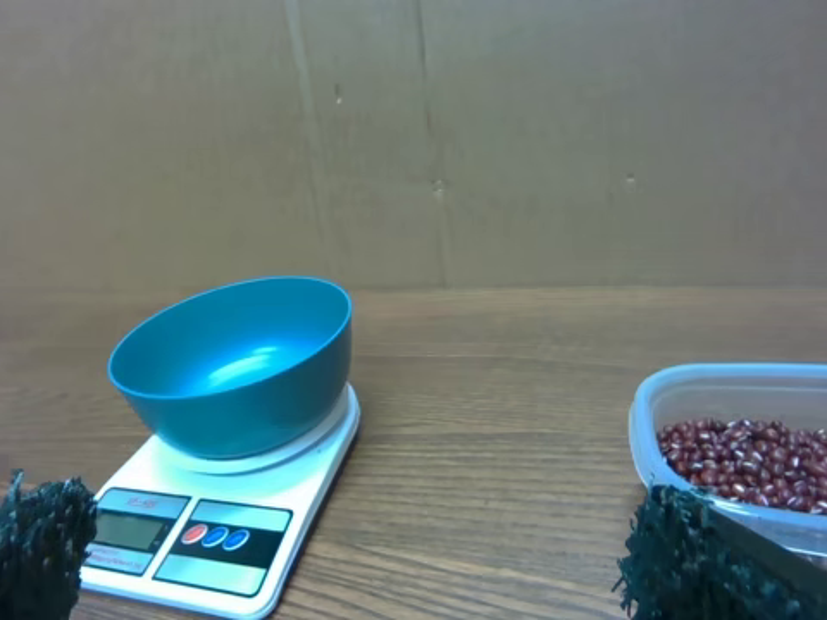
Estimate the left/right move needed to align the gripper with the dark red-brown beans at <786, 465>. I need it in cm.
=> 20.4cm to the right
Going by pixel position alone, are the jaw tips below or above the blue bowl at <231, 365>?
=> Below
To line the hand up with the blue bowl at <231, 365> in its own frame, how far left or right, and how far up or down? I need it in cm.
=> 11.4cm to the left; 16.2cm down
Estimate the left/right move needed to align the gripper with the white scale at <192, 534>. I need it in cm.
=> 10.6cm to the left
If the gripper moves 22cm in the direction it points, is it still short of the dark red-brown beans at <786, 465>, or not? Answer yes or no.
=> No
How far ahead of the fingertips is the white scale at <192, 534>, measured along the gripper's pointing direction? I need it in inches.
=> 6.8in
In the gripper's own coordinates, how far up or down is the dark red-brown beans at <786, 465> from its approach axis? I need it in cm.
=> 11.2cm down
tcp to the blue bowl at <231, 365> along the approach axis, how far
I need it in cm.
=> 32.5cm
